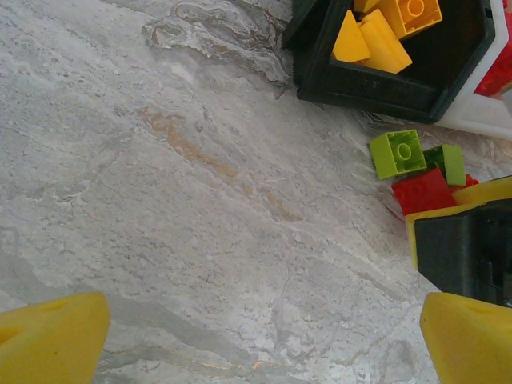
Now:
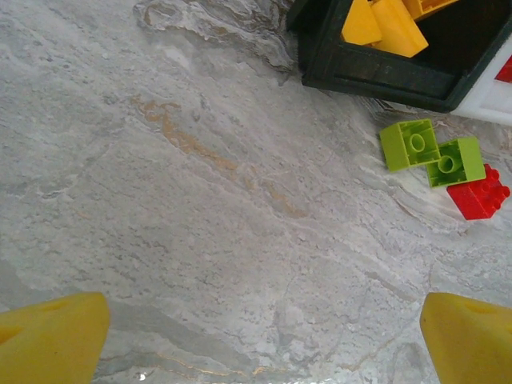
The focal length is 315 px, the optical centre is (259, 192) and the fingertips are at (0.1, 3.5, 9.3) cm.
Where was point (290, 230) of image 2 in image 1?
[287, 233]
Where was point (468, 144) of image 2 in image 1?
[452, 153]
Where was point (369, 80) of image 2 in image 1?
[359, 94]
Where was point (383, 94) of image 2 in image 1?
[372, 107]
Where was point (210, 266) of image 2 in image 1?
[212, 265]
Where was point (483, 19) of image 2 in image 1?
[460, 39]
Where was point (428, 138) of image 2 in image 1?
[414, 147]
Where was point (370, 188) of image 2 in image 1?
[361, 194]
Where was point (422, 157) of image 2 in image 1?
[409, 164]
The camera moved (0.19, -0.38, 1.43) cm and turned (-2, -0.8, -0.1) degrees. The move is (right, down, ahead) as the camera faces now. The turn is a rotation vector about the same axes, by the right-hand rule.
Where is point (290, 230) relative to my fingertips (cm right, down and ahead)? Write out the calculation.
In image 1: (287, 233)
Lens distortion: small
Without the rotation = (287, 233) rotated by (2, 0.8, 0.1) degrees = (291, 222)
Disparity in y = 222 - 230 = -8 px, too small to triangulate
Depth by eye ≈ 19.8 cm
Right of the camera = (x - centre x) * depth / focal length = (290 - 259) * 19.8 / 315 = 1.9 cm
Down from the camera = (y - centre y) * depth / focal length = (230 - 192) * 19.8 / 315 = 2.4 cm
Offset = (right, down, depth) - fingertips = (1.9, 2.4, 19.8) - (0.1, 3.5, 9.3) = (1.8, -1.1, 10.5) cm
If I closed now, would that point be between the fingertips? no
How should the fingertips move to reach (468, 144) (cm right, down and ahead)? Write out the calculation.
In image 1: (452, 153)
Lens distortion: small
Without the rotation = (452, 153) rotated by (2, 0.8, 0.1) degrees = (459, 142)
Disparity in x = 459 - 468 = -9 px, too small to triangulate
Depth by eye ≈ 22.1 cm
Right of the camera = (x - centre x) * depth / focal length = (468 - 259) * 22.1 / 315 = 14.7 cm
Down from the camera = (y - centre y) * depth / focal length = (144 - 192) * 22.1 / 315 = -3.4 cm
Offset = (right, down, depth) - fingertips = (14.7, -3.4, 22.1) - (0.1, 3.5, 9.3) = (14.6, -6.9, 12.8) cm
If I closed now, would that point be between the fingertips? no
